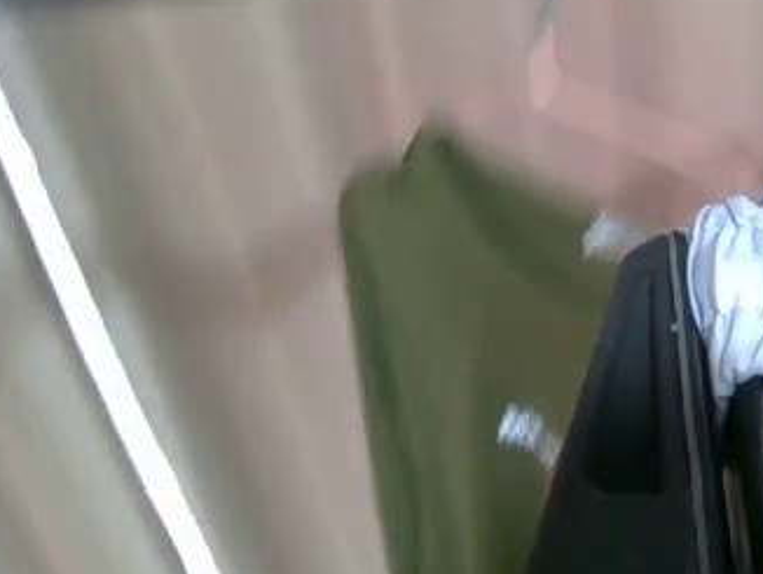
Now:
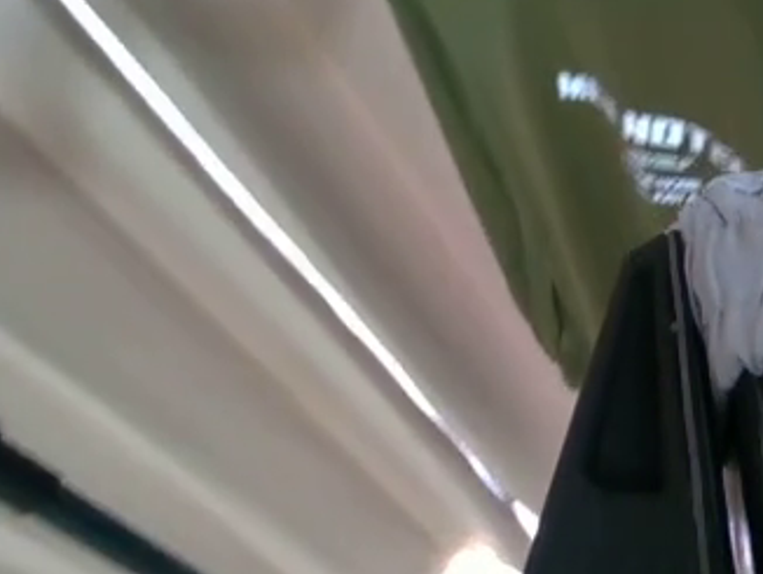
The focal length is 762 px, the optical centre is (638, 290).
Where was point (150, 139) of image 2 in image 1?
[71, 374]
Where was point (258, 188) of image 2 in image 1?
[160, 432]
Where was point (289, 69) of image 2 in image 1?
[232, 331]
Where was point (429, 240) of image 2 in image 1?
[313, 502]
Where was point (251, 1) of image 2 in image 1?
[219, 270]
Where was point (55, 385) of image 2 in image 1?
out of view
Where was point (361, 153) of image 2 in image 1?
[274, 413]
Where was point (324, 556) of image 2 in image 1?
out of view
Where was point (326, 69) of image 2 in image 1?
[267, 336]
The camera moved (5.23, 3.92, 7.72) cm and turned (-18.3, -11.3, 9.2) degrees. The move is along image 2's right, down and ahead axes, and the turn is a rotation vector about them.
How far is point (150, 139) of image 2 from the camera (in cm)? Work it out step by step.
Match in image 1: (71, 374)
Lens distortion: too large to triangulate
Depth ≈ 54.6 cm
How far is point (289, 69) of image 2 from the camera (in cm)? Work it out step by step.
Match in image 1: (232, 331)
Lens distortion: small
Without the rotation = (232, 331) rotated by (18.3, 11.3, -9.2) degrees = (395, 140)
Disparity in x = 395 - 289 = 106 px
Pixels from centre = 395 - 638 = -243 px
Depth = (focal length × move right - pixels from centre × move ahead) / disparity = (762 × 5.23 - (-243) × 7.72) / 106 = (3985.26 - (-1875.96)) / 106 = 5861.22 / 106 = 55.3 cm
